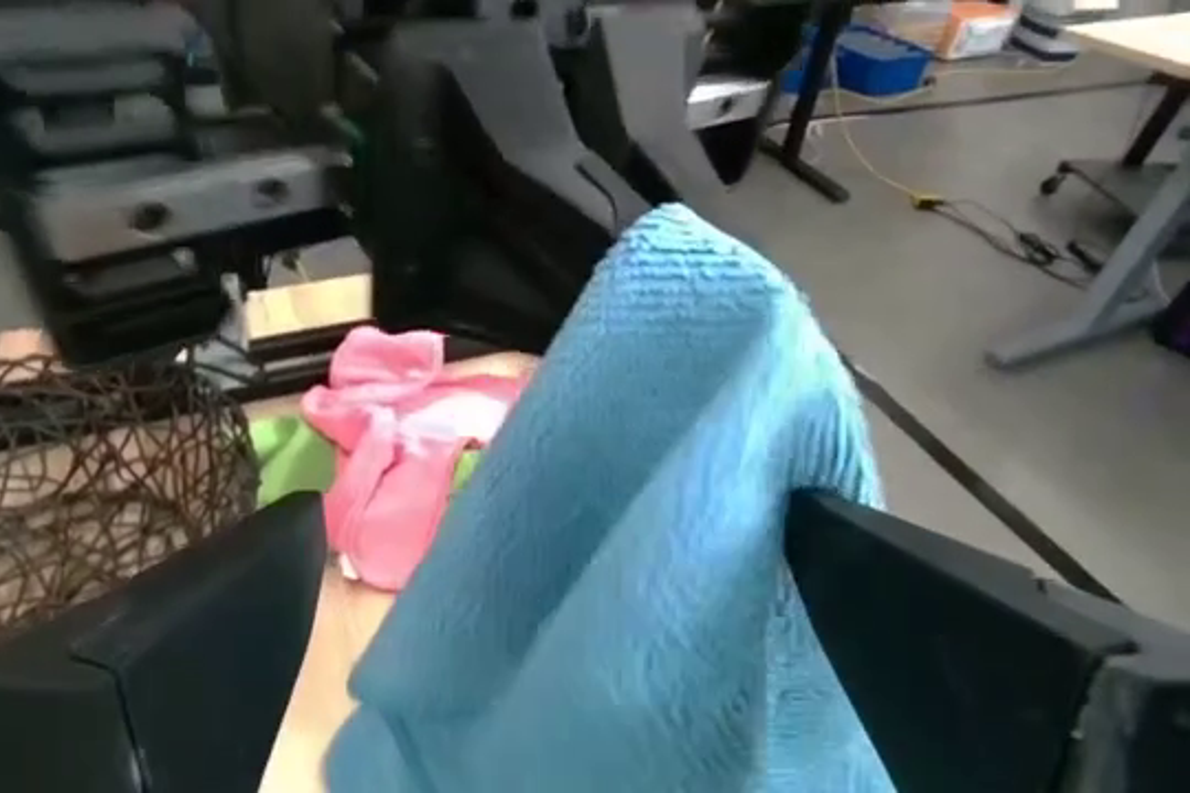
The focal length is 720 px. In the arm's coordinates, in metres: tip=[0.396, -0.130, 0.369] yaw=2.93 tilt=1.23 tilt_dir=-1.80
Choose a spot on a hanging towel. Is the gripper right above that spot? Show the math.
Hanging towel: pixel (662, 507)
Where the gripper would land: (566, 550)
Gap right in the picture ≈ 0.013 m
Gap up in the picture ≈ 0.001 m
Picture right, in the arm's axes = (cos(yaw), sin(yaw)) = (cos(2.93), sin(2.93)) = (-0.978, 0.210)
Picture up, in the arm's axes = (-sin(yaw), cos(yaw)) = (-0.210, -0.978)
Move = gap right × picture right + gap up × picture up = 0.013 × (-0.978, 0.210) + 0.001 × (-0.210, -0.978) = (-0.013, 0.002) m
Goal = tip + move = (0.396, -0.130) + (-0.013, 0.002) = (0.383, -0.128) m
Length of the move = √((-0.013)² + 0.002²) = 0.013 m
Lined up (within 0.02 m)? 0.013 < 0.02, so yes
